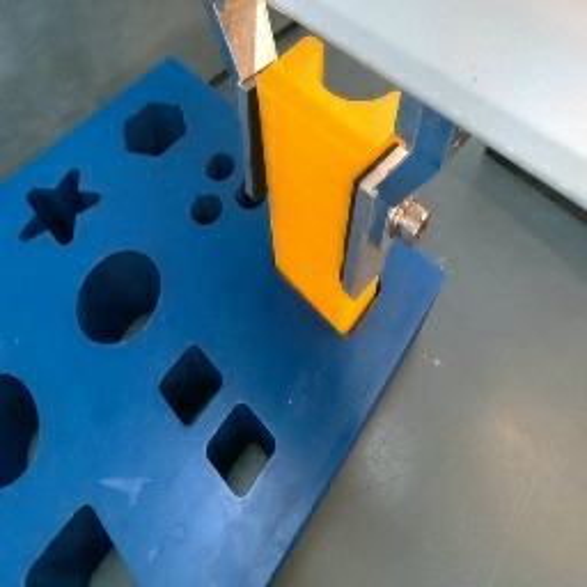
The z-distance from the camera to the point at (65, 340) is 17.2 centimetres.
For the point at (267, 429) versus the point at (134, 331), closer to the camera is the point at (267, 429).
A straight line from the point at (267, 429) to the point at (583, 223) would be 26.1 centimetres long.
Along the optical axis, the point at (583, 223) lies beyond the point at (280, 351) by 9.1 centimetres.
The point at (216, 340) is at a depth of 17.2 centimetres.
The point at (129, 528) appears at a camera distance of 13.8 centimetres.
Going straight from the point at (65, 340) to the point at (216, 340) covers 7.3 centimetres.
